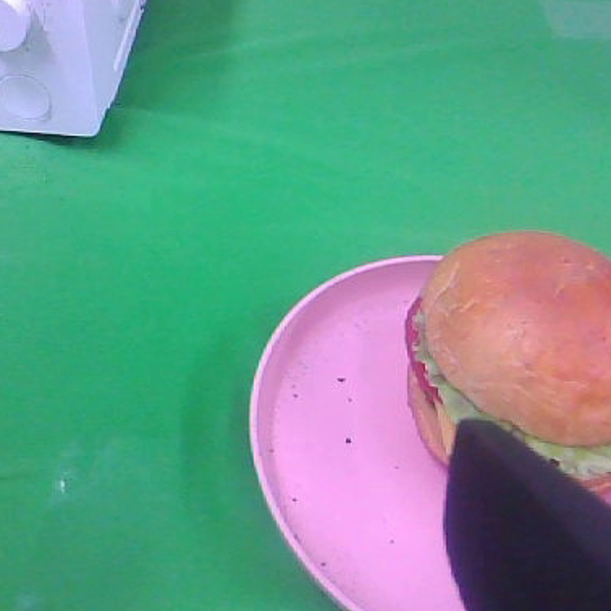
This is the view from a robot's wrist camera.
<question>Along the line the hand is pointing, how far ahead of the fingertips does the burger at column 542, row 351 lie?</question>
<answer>202 millimetres</answer>
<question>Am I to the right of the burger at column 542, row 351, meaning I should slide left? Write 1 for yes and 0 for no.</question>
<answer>0</answer>
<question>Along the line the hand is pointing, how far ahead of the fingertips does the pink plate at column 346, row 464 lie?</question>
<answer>237 millimetres</answer>
